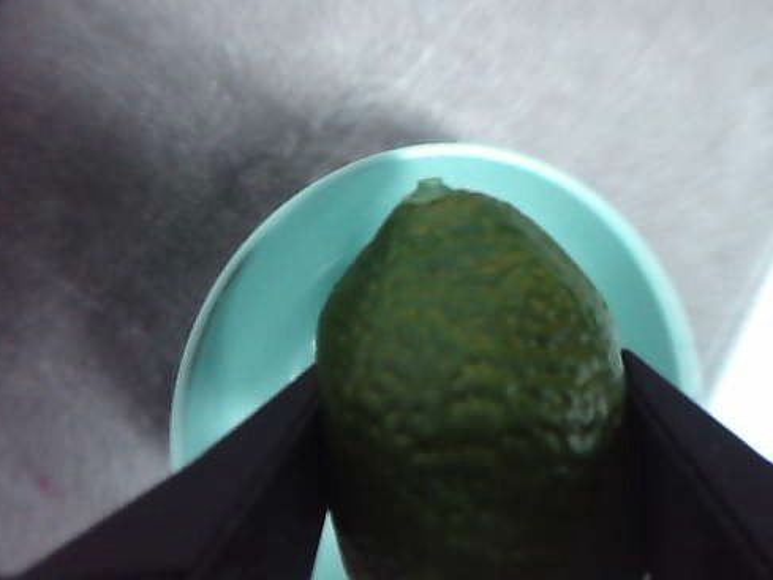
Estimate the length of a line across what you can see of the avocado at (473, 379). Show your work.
Actual size ~ 4.5 cm
Edges: (318, 381), (622, 378)
Apparent size = sqrt((622 - 318)**2 + (381 - 378)**2) = 304 px
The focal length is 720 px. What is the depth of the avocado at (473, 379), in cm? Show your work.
Depth = focal length * actual size / apparent size = 720 * 4.5 / 304 = 10.7 cm
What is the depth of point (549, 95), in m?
0.247
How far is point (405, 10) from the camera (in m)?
0.234
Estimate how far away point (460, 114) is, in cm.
23.4
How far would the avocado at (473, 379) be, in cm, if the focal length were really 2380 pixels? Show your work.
Depth = focal length * actual size / apparent size = 2380 * 4.5 / 304 = 35.2 cm
